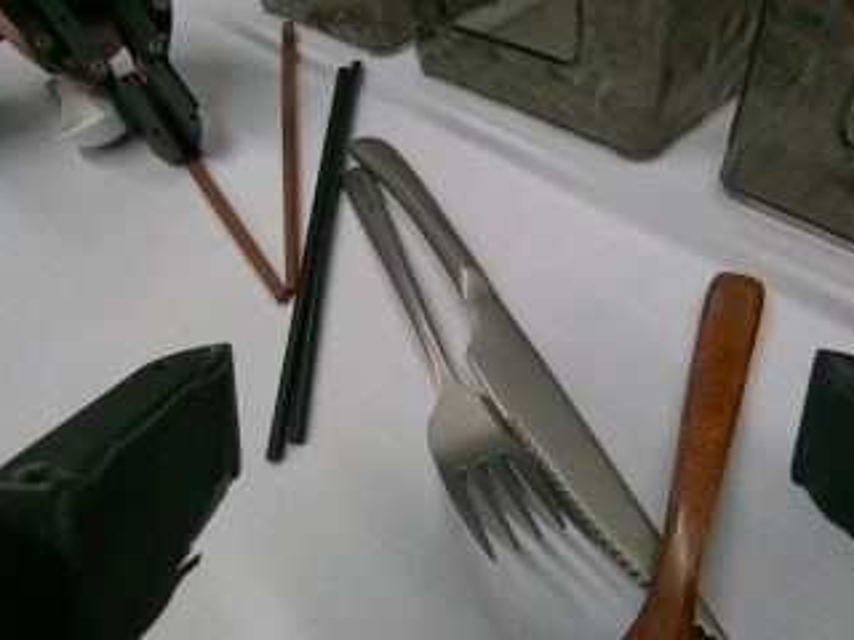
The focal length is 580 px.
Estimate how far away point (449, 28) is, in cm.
27.2
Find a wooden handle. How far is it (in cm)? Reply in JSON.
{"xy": [732, 305], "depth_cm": 17.2}
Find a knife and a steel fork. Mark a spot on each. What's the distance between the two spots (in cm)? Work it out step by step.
Knife: pixel (548, 428), depth: about 15.8 cm
Steel fork: pixel (481, 460), depth: about 15.7 cm
Gap in the image plane: about 2.0 cm
Depth gap = 15.8 - 15.7 = 0.1 cm
Distance = sqrt(gap in the image plane^2 + depth gap^2) = sqrt(2.0^2 + 0.1^2) = 2.0 cm
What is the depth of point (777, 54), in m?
0.170
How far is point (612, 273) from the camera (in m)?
0.197
